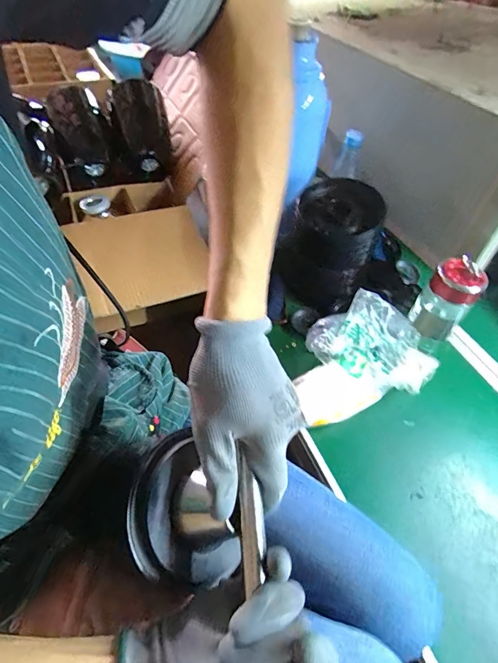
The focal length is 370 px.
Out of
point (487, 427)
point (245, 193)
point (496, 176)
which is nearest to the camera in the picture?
point (245, 193)

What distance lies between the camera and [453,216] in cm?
88.7

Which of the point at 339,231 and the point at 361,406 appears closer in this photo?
the point at 361,406

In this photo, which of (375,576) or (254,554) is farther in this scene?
(375,576)

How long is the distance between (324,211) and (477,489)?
47.0 cm

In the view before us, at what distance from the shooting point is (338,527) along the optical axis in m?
0.363

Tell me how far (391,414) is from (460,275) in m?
0.234

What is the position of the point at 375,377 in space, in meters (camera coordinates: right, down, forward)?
(0.181, 0.066, 0.531)

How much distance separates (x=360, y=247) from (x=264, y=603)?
0.508m

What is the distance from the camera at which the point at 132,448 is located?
0.387 m

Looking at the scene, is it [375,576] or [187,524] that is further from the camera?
[375,576]

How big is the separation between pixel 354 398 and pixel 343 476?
0.369 feet

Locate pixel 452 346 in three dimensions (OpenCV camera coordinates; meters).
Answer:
(0.361, 0.026, 0.660)

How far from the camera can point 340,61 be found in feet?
2.414

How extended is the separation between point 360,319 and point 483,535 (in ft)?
1.027

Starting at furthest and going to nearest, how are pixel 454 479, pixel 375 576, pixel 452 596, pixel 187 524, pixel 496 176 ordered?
pixel 496 176
pixel 454 479
pixel 452 596
pixel 375 576
pixel 187 524

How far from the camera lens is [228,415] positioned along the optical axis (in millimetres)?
259

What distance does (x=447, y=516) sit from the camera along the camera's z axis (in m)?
0.484

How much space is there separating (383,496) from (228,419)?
0.352 m

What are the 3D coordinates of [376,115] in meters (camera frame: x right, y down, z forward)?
(0.265, -0.449, 0.775)

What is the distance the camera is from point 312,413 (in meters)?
0.526

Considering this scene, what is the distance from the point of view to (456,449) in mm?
544

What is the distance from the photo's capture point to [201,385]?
268mm
